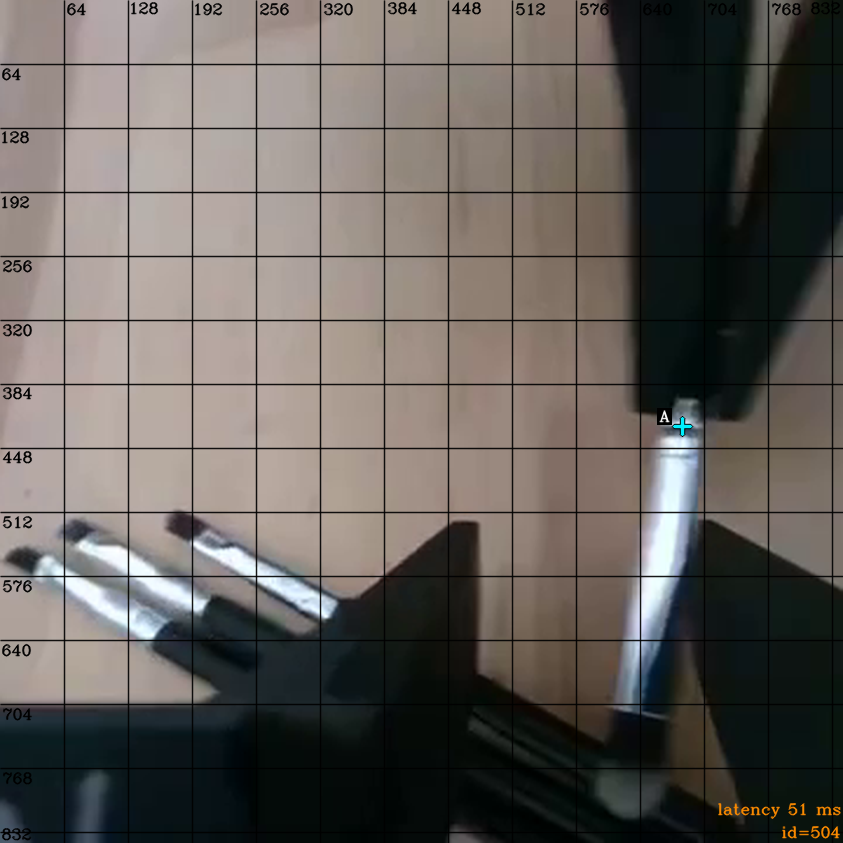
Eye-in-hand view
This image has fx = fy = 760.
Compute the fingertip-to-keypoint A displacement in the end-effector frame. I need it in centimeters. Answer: 1.2 centimeters to the right / 2.2 centimeters up / 0.3 centimeters back.
